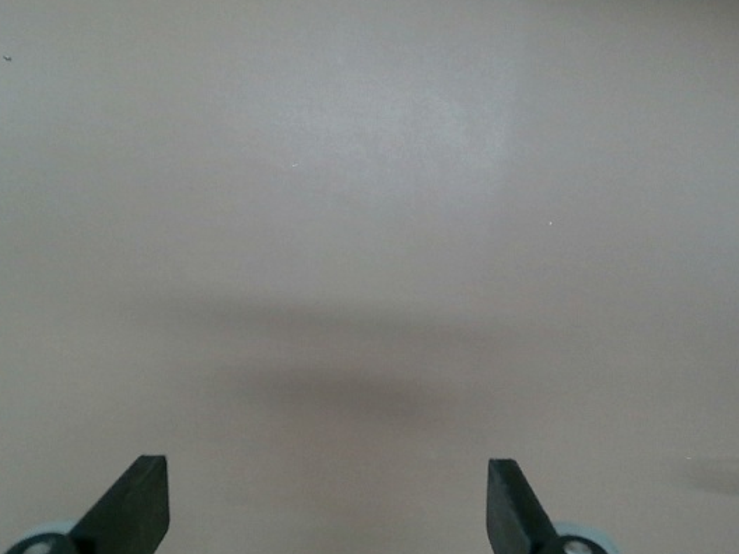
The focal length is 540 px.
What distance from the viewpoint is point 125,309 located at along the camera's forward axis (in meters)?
0.579

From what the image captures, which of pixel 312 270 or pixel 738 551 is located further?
pixel 738 551

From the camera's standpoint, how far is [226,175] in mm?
557

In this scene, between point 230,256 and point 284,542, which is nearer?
point 230,256

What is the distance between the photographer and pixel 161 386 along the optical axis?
0.592m

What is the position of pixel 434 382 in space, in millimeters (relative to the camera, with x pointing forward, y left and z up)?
(592, -70, -114)

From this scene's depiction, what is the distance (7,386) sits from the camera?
1.940 ft

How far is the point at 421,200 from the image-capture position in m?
0.562

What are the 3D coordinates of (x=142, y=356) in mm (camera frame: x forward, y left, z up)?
(587, 247, -86)

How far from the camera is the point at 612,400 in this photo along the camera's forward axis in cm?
59.7

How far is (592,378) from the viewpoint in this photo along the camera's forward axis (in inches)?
23.34

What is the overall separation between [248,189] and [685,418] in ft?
1.758

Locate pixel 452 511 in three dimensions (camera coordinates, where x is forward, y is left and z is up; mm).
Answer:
(615, -93, -264)

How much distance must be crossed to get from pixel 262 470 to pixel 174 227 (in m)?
0.285

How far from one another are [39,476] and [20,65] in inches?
17.57

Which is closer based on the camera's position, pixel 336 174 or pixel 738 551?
pixel 336 174

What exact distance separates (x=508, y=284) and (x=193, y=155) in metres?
0.355

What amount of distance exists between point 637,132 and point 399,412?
385 mm

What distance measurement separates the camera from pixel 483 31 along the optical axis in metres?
0.536

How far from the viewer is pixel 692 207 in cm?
56.5

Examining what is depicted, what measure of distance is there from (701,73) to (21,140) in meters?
0.700
